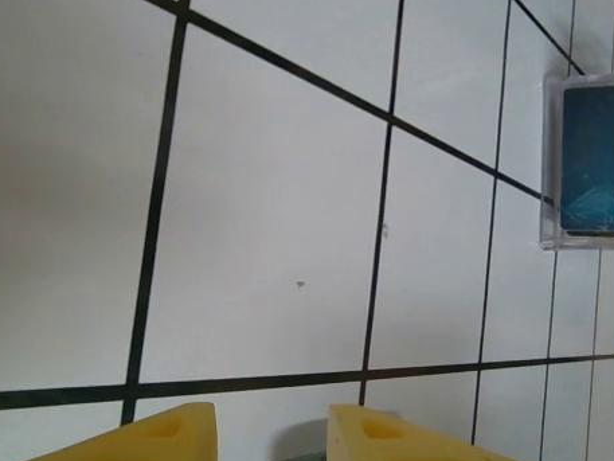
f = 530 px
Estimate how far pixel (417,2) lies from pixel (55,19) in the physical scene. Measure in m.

0.159 m

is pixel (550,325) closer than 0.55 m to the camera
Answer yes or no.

yes

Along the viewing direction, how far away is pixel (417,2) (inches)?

8.9 in

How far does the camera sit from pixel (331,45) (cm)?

18.5 cm

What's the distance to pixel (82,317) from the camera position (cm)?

12.0 cm

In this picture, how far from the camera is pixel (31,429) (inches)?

4.4 in

